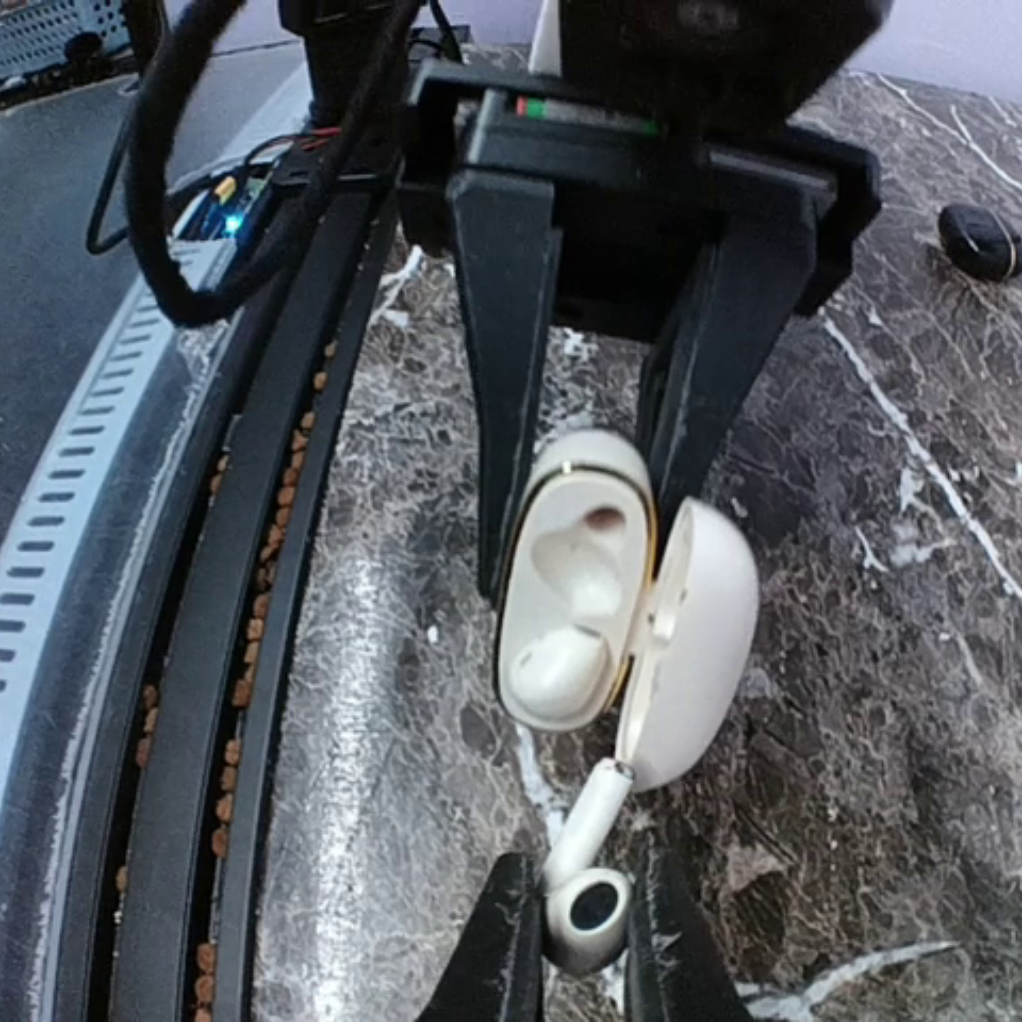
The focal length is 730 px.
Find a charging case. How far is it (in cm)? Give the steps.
Position in the image: (669, 627)
Opposite edges: (510, 575), (749, 654)
Span in pixels = sqrt((749 - 510)**2 + (654 - 575)**2) = 252 px
Real span ~ 3.9 cm
Distance from the camera = focal length * real span / span in pixels = 730 * 3.9 / 252 = 11.3 cm
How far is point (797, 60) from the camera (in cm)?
7.5
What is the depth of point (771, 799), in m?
0.18
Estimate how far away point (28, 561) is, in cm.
20.8
